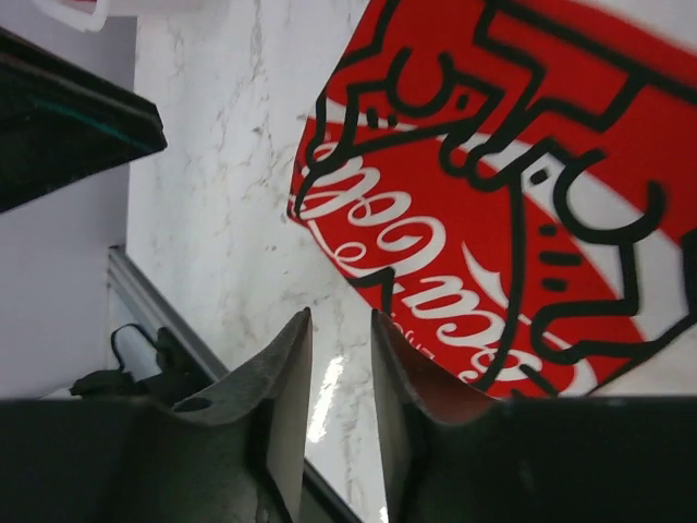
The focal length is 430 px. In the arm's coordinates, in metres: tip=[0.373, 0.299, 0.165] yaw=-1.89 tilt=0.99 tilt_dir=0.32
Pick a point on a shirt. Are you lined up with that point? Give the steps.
Shirt: pixel (524, 228)
Where the gripper would land if lowered straight down: (479, 280)
Offset right in the picture ≈ 0.023 m
Offset up in the picture ≈ 0.029 m
Picture right, in the arm's axes = (cos(yaw), sin(yaw)) = (cos(-1.89), sin(-1.89)) = (-0.314, -0.949)
Picture up, in the arm's axes = (-sin(yaw), cos(yaw)) = (0.949, -0.314)
Move = offset right × picture right + offset up × picture up = 0.023 × (-0.314, -0.949) + 0.029 × (0.949, -0.314) = (0.020, -0.031) m
Target = tip + move = (0.373, 0.299) + (0.020, -0.031) = (0.393, 0.268) m
Distance to move = √(0.020² + (-0.031)²) = 0.037 m
Lined up (within 0.02 m)? 0.037 ≥ 0.02, so no
